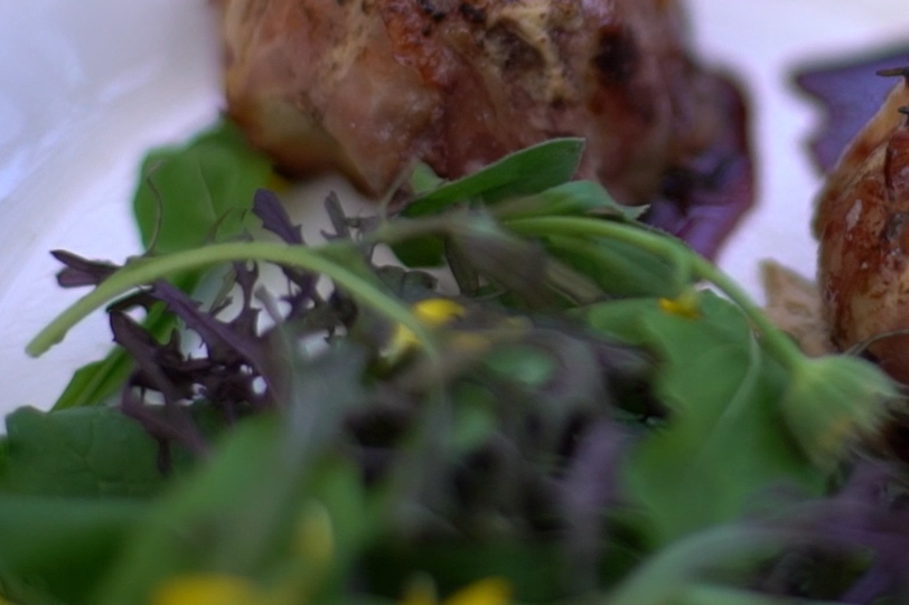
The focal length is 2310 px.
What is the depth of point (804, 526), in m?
0.270
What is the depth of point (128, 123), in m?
0.367
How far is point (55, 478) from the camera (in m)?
0.296
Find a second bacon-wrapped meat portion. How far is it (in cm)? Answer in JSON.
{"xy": [478, 21], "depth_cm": 33.3}
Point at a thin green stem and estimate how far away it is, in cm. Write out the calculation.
Location: (216, 255)
Edges: (26, 343), (418, 318)
Size in pixels = sqrt((418 - 26)^2 + (343 - 318)^2) = 393 px
Real size: about 4.9 cm
Distance from the camera = focal length * real size / size in pixels = 2310 * 4.9 / 393 = 28.8 cm
